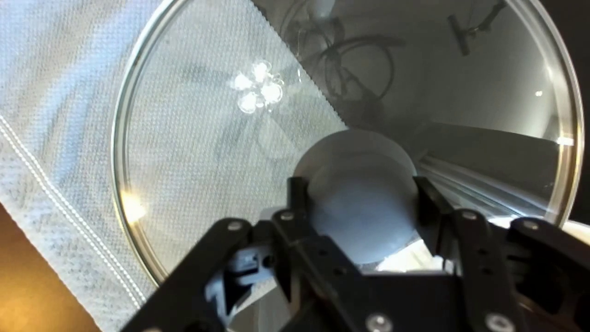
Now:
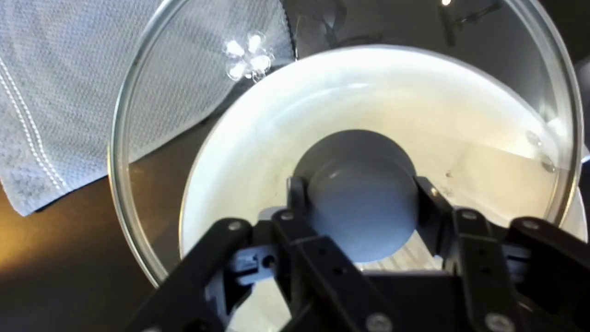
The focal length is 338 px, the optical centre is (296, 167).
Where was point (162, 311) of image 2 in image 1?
on the gripper
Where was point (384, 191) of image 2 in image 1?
moved
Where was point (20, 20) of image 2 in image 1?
[105, 193]
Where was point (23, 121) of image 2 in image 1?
[124, 287]
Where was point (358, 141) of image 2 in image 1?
moved
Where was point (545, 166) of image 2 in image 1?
out of view
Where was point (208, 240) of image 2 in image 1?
on the gripper
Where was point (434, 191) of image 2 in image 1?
moved
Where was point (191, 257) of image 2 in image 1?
on the gripper
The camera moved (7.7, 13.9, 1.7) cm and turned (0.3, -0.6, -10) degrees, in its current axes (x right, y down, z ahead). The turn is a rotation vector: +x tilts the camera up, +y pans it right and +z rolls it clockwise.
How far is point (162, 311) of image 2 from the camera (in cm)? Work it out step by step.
Same point in image 1: it moves with the camera, so can't triangulate
Depth by eye: about 8.1 cm
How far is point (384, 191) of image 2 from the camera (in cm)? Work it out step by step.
Same point in image 1: it moved, so can't triangulate
Depth by eye: about 14.5 cm
